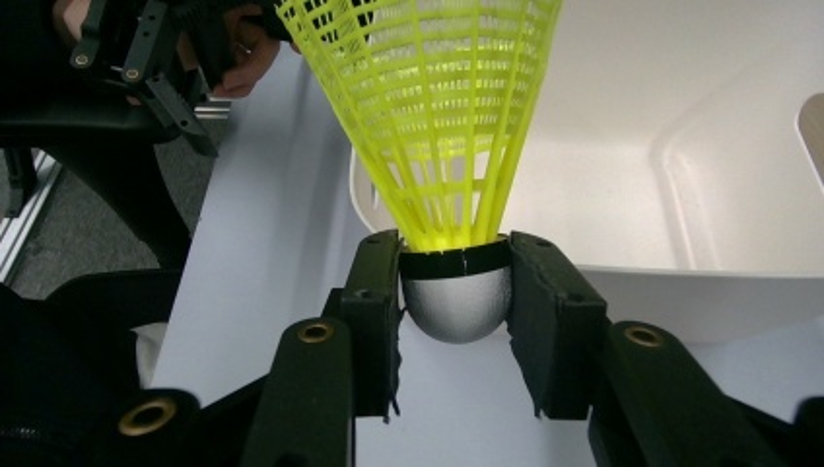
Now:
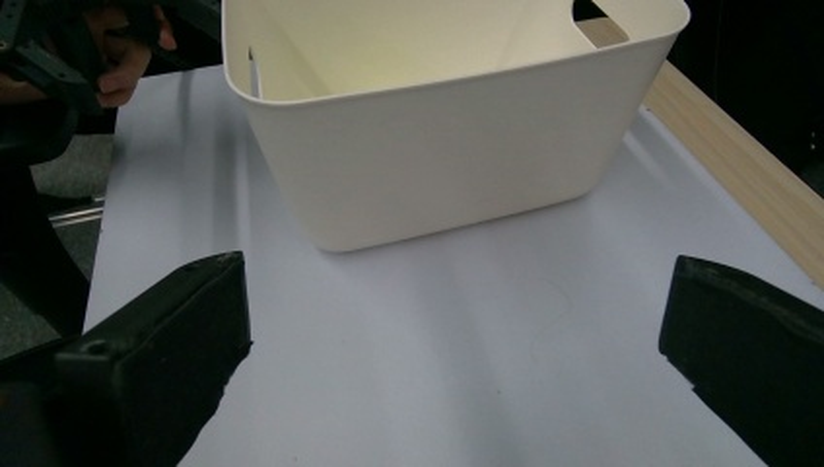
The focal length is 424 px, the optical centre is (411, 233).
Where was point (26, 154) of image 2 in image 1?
[149, 136]
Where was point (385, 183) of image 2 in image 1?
hidden
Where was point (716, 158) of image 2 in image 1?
out of view
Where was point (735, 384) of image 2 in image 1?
on the gripper
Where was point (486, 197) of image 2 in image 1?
hidden
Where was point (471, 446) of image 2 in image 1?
out of view
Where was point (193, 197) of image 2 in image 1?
[291, 203]
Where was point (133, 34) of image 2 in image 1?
[266, 31]
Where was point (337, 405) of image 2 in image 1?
out of view
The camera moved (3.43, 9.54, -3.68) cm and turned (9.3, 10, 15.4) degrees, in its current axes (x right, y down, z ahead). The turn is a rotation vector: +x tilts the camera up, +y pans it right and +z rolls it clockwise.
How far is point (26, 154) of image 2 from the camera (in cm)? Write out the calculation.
Match in image 1: (149, 136)
Lens distortion: small
Without the rotation = (149, 136) rotated by (-9.3, -10, -15.4) degrees = (28, 290)
Shift in y = 290 - 154 = 136 px
Pixels from centre = 290 - 233 = 57 px
Depth = (focal length * move down - pixels from centre * move ahead) / shift = (424 * 9.54 - 57 * (-3.68)) / 136 = (4044.96 - (-209.76)) / 136 = 4254.72 / 136 = 31.3 cm
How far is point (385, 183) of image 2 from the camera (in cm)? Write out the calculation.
Match in image 1: hidden, so can't triangulate
Depth ~ 26.0 cm
